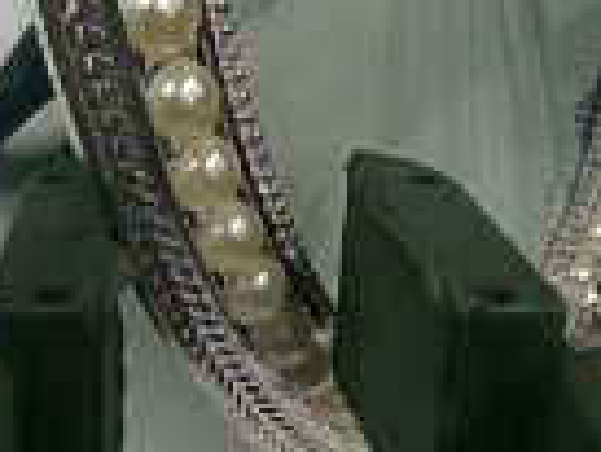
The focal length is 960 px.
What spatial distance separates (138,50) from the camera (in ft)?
0.281

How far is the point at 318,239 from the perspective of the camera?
0.383 feet

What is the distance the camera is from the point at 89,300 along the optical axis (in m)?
0.079

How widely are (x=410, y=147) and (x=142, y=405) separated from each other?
6.9 centimetres

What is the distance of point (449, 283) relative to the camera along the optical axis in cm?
8.5

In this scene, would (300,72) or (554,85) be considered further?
(554,85)

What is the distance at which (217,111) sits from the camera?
0.091 meters

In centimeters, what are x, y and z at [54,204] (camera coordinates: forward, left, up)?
(9.6, 2.5, 0.2)

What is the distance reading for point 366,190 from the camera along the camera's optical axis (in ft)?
0.334

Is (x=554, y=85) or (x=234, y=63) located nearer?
(x=234, y=63)

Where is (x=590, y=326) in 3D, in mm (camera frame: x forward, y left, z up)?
(182, -52, -19)

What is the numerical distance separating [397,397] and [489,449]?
0.011 m

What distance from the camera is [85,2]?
0.272 ft

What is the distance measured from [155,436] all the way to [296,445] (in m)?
0.060

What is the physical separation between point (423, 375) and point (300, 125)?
0.038 meters

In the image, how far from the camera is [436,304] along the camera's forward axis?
8.4cm

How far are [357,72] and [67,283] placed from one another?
5.3 centimetres

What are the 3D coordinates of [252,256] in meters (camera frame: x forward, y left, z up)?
(0.096, 0.005, -0.003)

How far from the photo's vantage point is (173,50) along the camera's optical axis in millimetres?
87

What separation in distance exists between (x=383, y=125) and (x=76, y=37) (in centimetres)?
5.3
